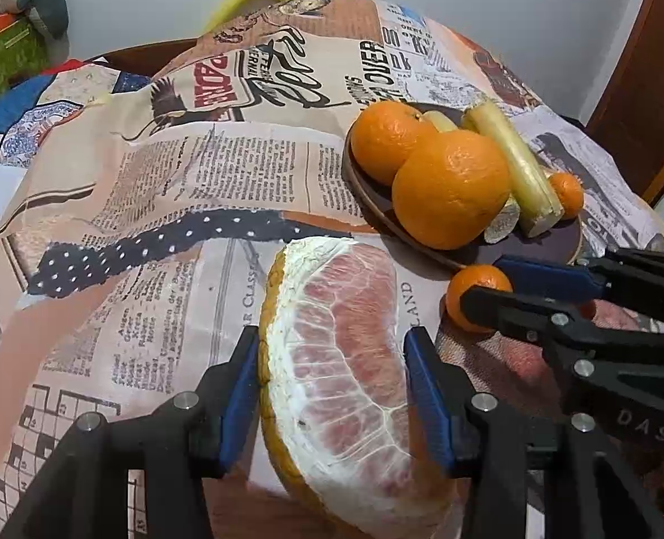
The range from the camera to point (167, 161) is 0.211 m.
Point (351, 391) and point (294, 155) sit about 0.173 m from each other.
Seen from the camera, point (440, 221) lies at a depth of 0.157 m.
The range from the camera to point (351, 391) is 0.097 m.
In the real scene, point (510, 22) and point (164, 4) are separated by 1.628 m, point to point.
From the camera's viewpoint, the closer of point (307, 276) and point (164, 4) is point (307, 276).
